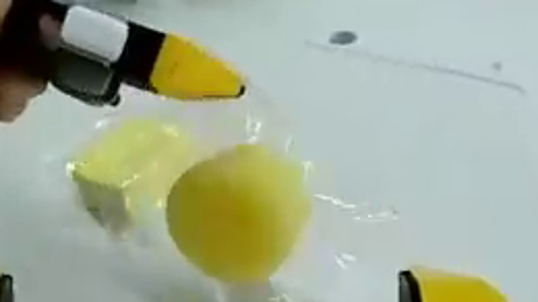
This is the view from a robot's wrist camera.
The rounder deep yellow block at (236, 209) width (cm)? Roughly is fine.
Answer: Edge to edge, the rounder deep yellow block at (236, 209) spans 8 cm.
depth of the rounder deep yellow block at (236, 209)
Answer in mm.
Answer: The rounder deep yellow block at (236, 209) has a depth from the camera of 232 mm.
